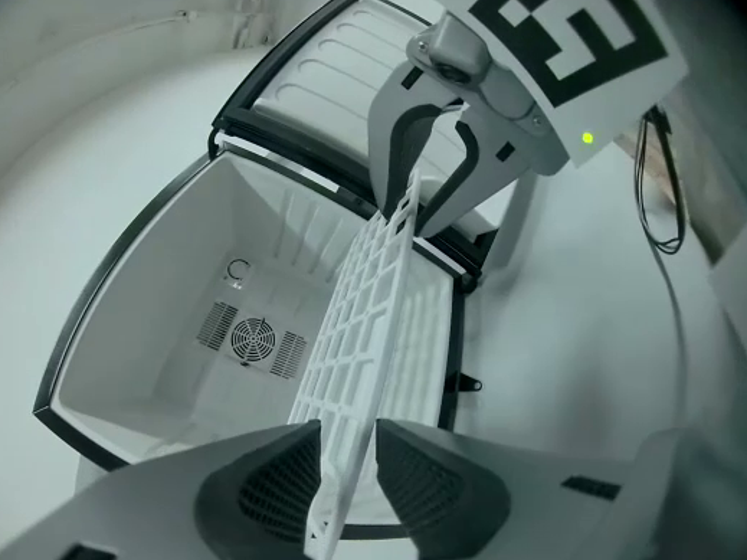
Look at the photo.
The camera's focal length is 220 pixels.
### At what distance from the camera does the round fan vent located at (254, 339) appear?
Its depth is about 384 mm.

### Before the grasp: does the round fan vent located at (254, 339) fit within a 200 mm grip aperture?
yep

